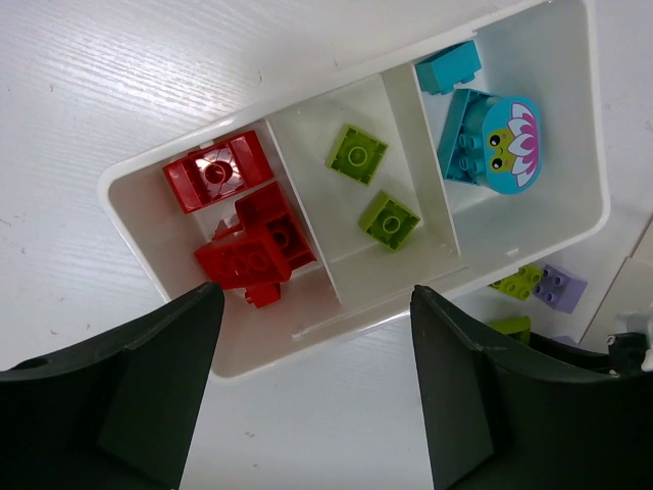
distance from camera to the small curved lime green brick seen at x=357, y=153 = 275 mm
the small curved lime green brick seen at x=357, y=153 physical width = 35 mm
